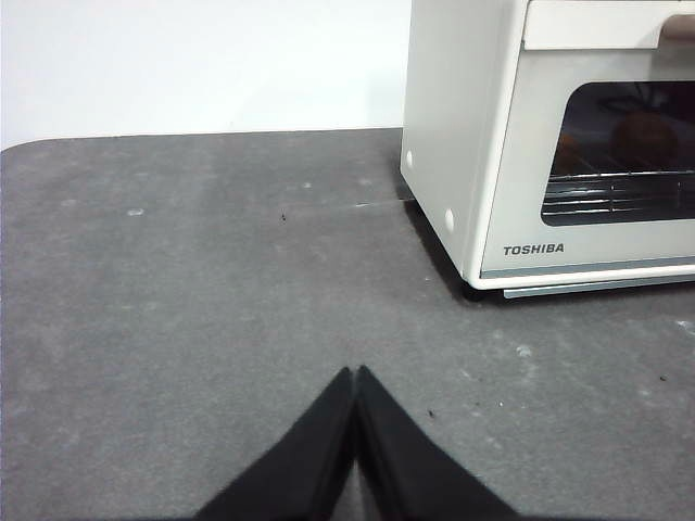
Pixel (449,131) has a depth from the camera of 347 millimetres.
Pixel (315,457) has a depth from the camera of 80 millimetres.
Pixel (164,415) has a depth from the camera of 271 millimetres.
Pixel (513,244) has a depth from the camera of 321 millimetres.
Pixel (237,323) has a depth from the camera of 339 millimetres.
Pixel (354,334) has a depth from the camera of 330 millimetres.
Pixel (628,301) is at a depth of 368 millimetres.
